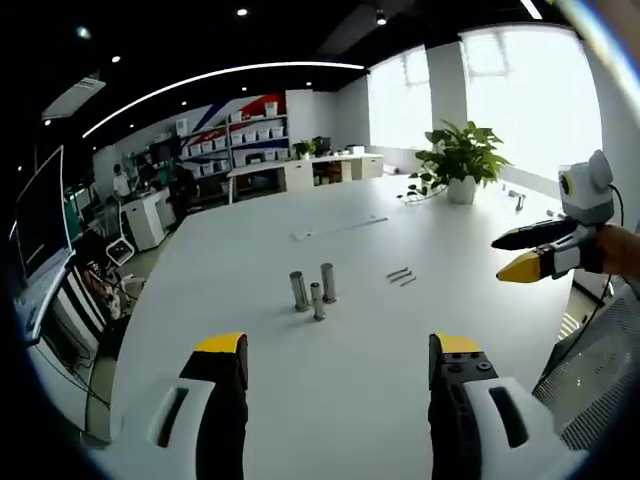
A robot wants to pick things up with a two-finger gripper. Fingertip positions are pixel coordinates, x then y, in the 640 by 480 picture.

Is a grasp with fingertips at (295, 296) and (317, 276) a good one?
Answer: No

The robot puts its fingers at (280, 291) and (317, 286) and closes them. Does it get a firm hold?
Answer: Yes

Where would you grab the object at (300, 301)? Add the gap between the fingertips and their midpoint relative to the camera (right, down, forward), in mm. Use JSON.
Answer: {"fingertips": [[287, 302], [309, 281]], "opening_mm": 56, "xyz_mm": [-51, 72, 312]}

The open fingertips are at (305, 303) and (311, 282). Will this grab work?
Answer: No

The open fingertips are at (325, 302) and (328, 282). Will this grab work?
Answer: No

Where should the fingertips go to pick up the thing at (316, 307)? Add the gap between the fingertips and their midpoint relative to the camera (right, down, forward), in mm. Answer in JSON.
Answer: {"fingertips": [[303, 299], [332, 303]], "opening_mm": 43, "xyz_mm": [-22, 83, 295]}

